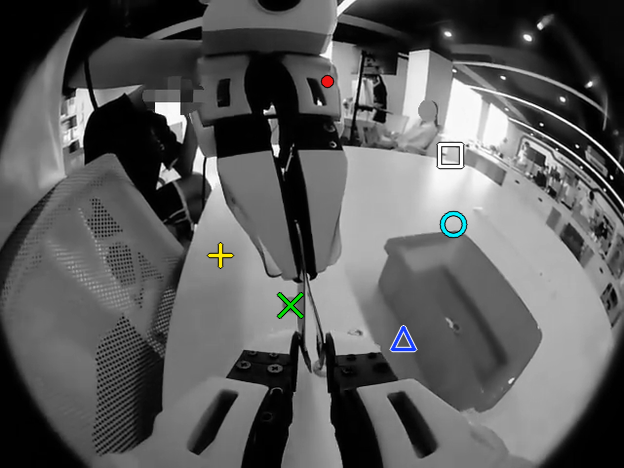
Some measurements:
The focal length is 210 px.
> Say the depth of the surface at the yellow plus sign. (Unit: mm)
221
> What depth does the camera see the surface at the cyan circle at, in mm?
316
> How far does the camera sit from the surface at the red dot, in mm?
90
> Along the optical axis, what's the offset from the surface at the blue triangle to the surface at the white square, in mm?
2378
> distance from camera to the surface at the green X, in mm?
178
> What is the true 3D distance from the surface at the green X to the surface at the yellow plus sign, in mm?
105
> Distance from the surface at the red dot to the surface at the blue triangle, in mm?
200
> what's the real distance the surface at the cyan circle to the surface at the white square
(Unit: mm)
3170
